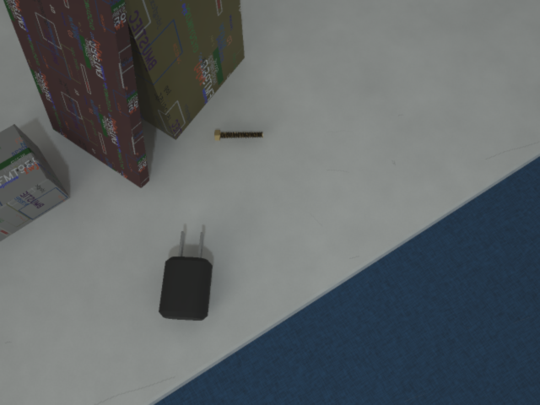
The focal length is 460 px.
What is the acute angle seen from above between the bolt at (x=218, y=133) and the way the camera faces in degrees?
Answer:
89
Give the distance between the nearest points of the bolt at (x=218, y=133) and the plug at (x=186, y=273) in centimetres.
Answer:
7.3
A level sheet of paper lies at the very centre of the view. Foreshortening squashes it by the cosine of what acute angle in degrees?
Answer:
20
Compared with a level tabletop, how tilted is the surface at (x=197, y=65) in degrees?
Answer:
90
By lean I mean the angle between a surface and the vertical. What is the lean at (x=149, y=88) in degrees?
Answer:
0
